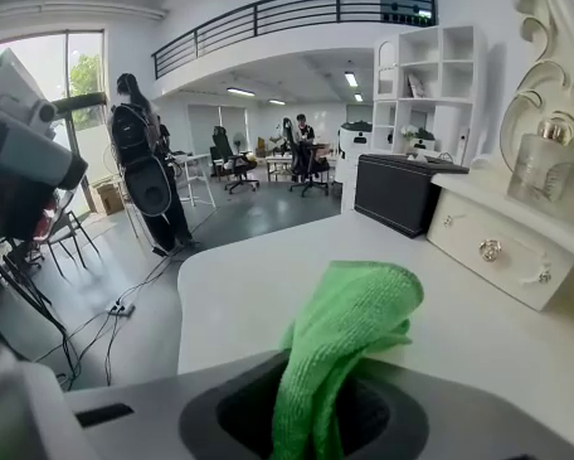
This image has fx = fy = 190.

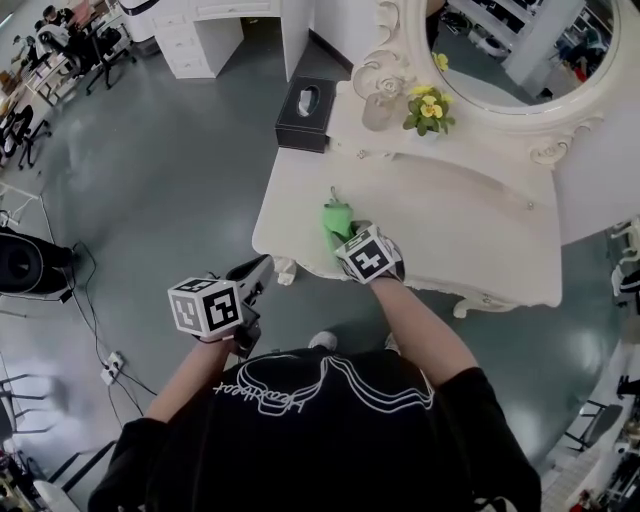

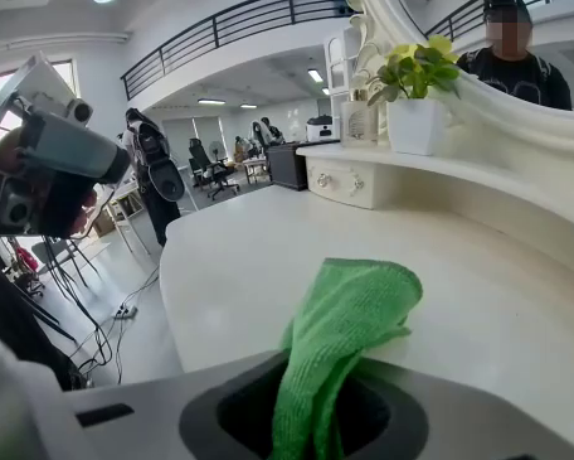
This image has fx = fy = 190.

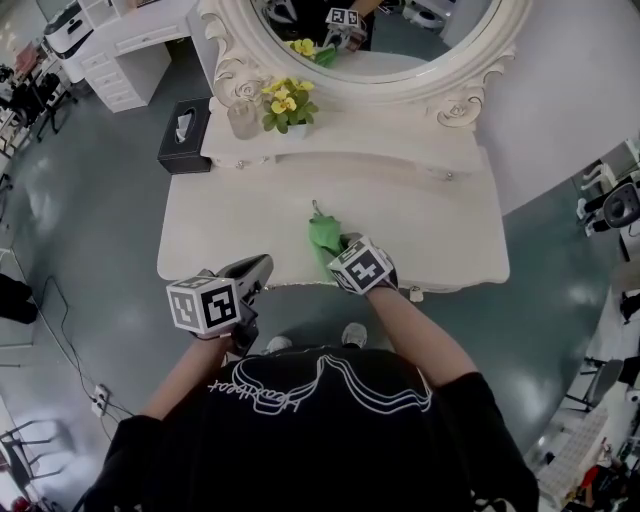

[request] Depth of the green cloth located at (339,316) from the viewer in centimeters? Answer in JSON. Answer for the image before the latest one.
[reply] {"answer_cm": 7.3}
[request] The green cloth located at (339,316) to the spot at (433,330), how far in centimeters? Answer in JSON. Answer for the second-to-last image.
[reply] {"answer_cm": 9.3}
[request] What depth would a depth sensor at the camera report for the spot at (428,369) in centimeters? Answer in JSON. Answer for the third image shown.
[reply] {"answer_cm": 7.8}
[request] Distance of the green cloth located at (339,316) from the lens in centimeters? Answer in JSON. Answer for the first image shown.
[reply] {"answer_cm": 7.6}
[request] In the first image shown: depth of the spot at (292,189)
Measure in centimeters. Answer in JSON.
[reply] {"answer_cm": 327.9}
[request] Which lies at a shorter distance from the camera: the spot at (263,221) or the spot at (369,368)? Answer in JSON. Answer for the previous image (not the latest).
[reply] {"answer": "spot at (369,368)"}
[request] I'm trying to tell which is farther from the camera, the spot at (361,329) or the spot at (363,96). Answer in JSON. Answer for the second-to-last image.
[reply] {"answer": "spot at (363,96)"}
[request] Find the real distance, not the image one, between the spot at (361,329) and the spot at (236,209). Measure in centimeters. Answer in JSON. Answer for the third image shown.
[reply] {"answer_cm": 35.5}
